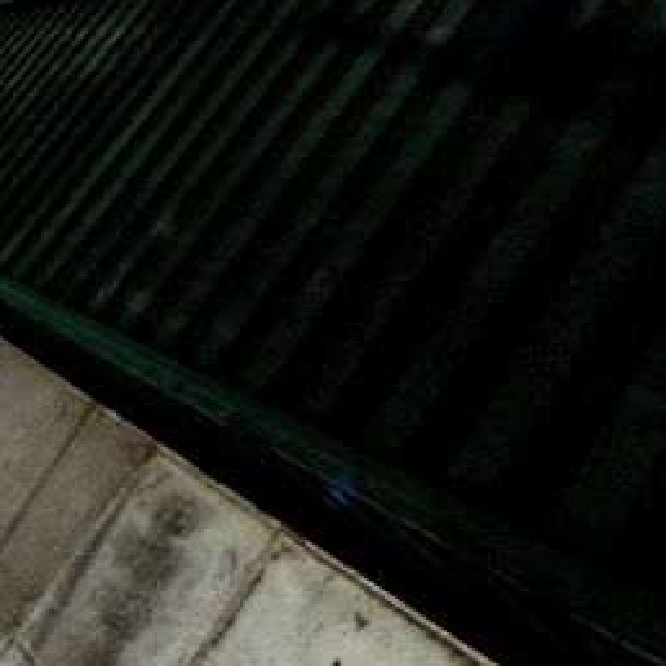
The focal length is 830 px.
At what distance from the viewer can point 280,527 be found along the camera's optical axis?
242 inches

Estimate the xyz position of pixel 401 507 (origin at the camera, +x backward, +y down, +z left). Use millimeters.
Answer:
(-2016, 422, -155)

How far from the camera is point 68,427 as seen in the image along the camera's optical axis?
27.4 feet

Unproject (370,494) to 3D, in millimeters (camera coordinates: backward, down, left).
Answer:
(-2085, 406, -84)

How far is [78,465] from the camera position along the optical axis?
7884mm

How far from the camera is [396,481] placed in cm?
207

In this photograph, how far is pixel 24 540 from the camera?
25.1 feet

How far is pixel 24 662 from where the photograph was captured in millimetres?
6715

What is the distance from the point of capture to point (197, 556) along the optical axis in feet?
21.0

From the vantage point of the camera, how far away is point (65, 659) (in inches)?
255

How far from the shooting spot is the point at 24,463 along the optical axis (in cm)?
841
